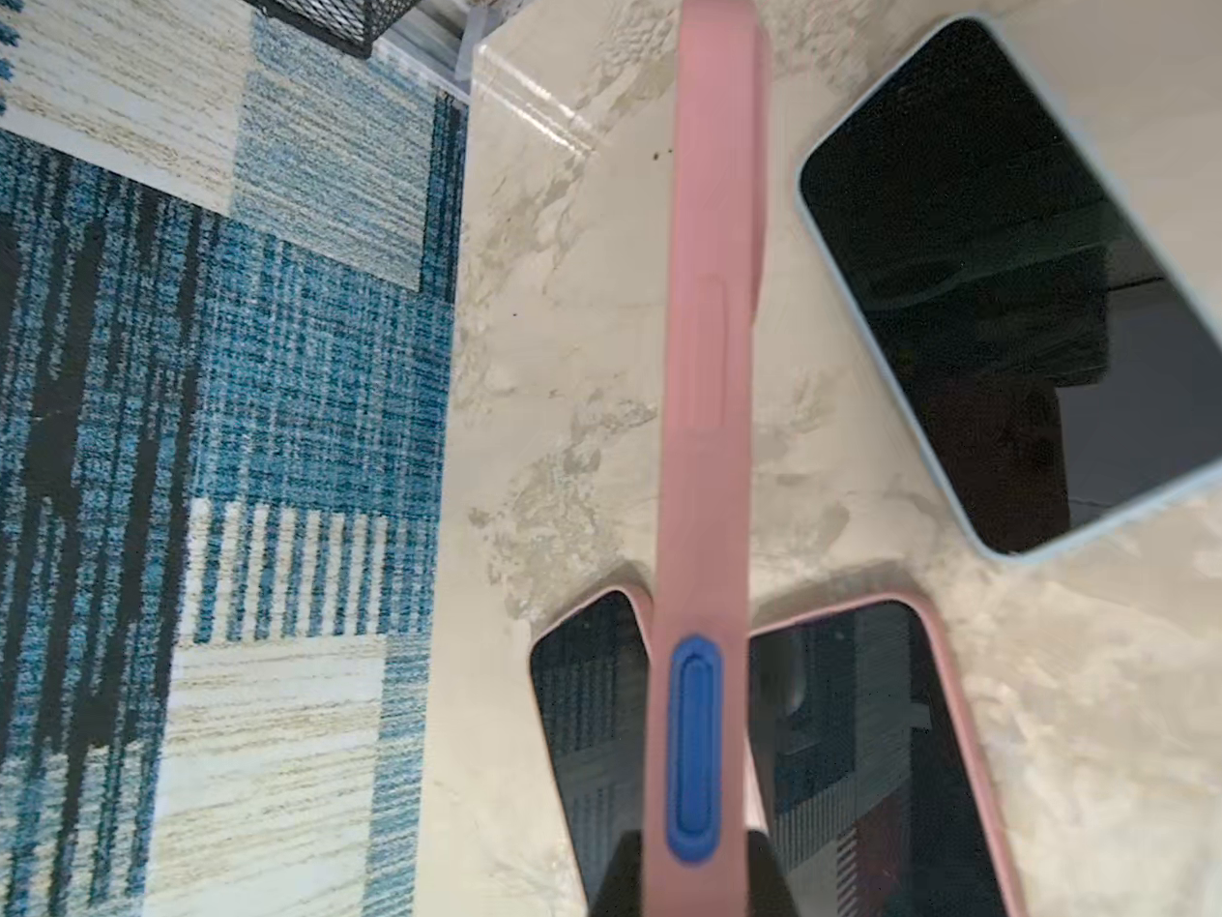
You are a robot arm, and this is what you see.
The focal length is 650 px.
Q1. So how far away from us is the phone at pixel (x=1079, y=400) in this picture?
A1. 17.3 cm

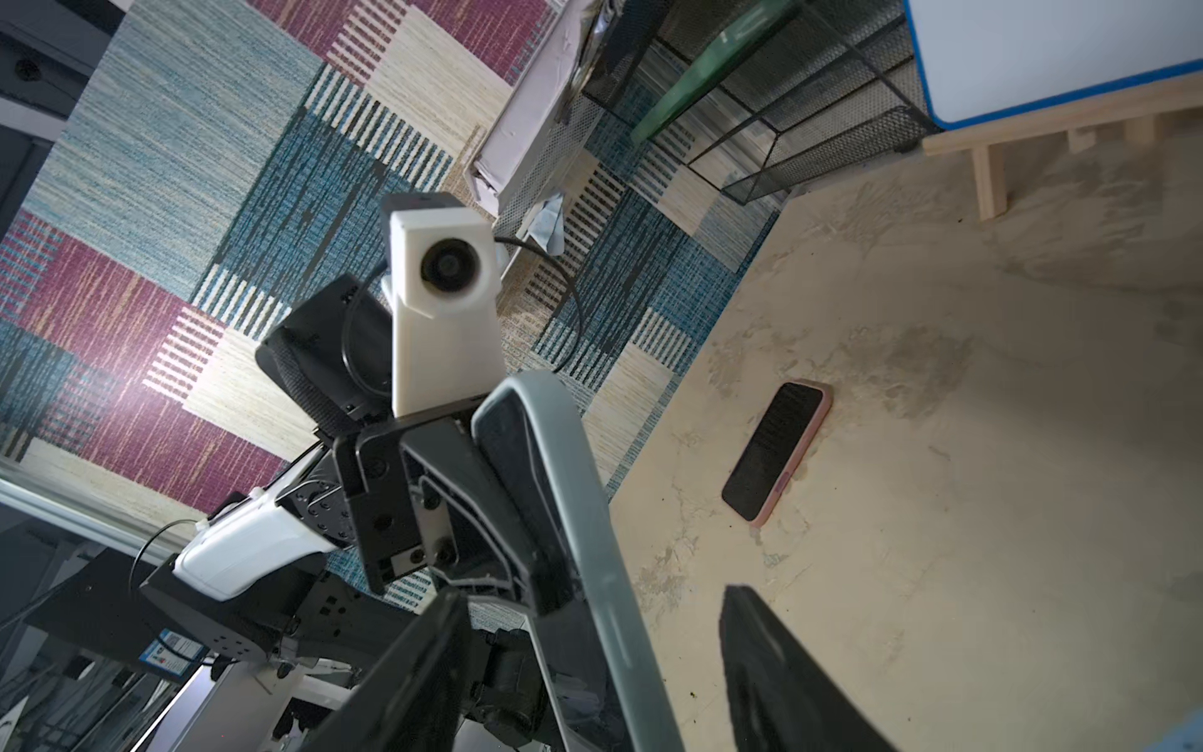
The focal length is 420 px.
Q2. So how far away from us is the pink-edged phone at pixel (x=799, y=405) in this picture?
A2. 45.5 cm

